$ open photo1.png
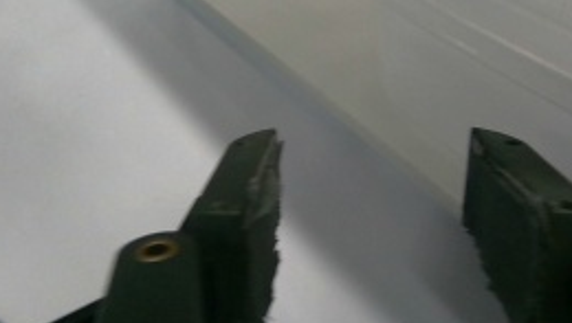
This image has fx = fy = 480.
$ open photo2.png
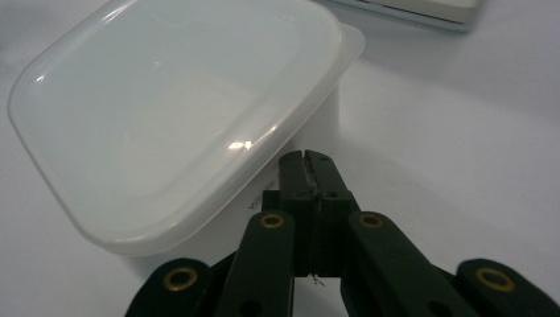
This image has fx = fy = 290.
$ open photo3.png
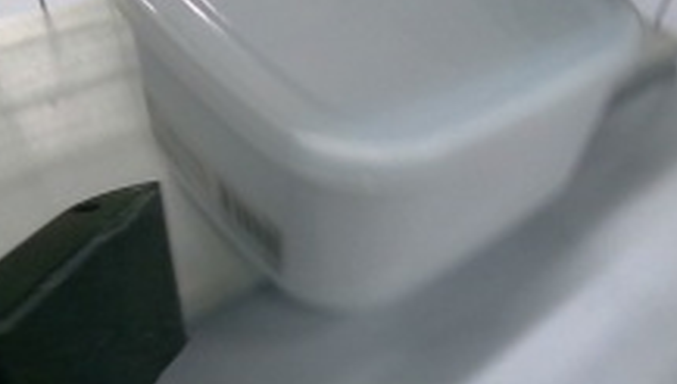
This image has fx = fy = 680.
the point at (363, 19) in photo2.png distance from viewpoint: 0.193 m
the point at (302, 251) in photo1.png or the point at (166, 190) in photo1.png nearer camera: the point at (302, 251) in photo1.png
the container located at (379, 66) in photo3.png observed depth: 0.165 m
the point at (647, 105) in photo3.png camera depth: 0.299 m
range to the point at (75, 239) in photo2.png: 0.163 m
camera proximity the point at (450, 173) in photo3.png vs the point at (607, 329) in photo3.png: the point at (450, 173) in photo3.png
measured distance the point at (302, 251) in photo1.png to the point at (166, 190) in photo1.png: 0.063 m
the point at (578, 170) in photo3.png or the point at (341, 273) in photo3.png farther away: the point at (578, 170) in photo3.png
